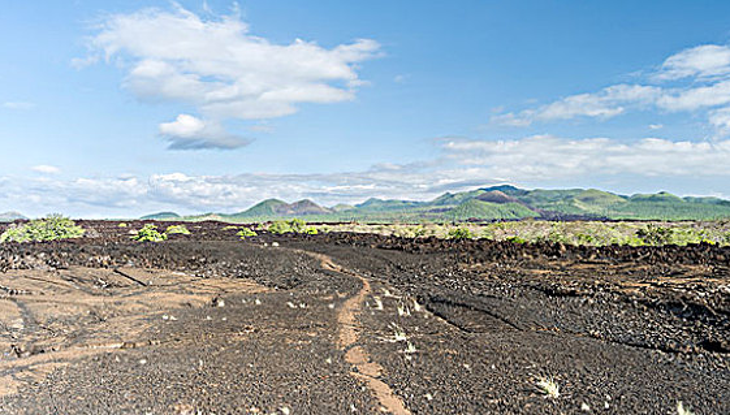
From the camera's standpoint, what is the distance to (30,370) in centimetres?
946

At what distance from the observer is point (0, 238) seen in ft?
138

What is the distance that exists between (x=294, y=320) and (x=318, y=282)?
308 inches

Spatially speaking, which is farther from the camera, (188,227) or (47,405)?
(188,227)

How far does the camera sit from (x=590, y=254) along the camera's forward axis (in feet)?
80.5

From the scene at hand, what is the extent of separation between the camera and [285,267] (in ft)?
84.4

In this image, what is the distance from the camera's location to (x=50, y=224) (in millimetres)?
40658

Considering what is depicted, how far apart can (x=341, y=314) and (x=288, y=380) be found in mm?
5959

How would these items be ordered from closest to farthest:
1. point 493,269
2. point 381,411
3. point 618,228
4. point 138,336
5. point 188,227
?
1. point 381,411
2. point 138,336
3. point 493,269
4. point 618,228
5. point 188,227

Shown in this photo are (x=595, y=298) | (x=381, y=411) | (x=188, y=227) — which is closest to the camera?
(x=381, y=411)

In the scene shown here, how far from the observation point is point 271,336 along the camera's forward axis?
39.8 feet

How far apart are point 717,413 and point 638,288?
941 cm

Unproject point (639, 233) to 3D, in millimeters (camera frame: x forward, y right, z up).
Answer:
(39248, 21228, -2026)

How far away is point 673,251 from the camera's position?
23292mm

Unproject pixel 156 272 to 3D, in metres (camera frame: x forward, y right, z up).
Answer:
(22.72, -9.51, -2.98)

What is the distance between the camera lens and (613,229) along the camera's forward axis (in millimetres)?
43847

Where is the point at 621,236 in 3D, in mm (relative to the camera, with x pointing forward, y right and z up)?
(38621, 19516, -2193)

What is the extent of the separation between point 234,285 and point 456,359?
13.3 metres

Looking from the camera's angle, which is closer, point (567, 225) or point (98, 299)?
point (98, 299)

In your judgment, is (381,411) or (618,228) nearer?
(381,411)

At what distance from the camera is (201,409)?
7.64 m

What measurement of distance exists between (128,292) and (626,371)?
53.0 feet

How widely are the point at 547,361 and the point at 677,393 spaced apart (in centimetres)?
219
